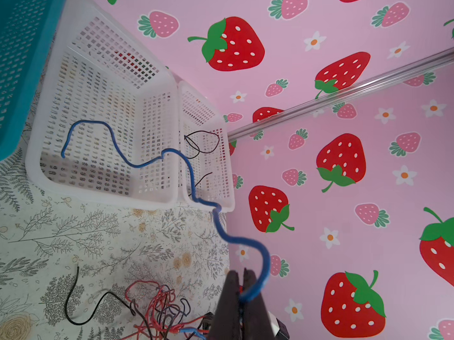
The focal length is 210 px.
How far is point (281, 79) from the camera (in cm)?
75.7
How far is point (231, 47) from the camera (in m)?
0.621
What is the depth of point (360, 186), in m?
0.736
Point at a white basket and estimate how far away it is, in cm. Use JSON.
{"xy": [107, 82], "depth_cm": 50.9}
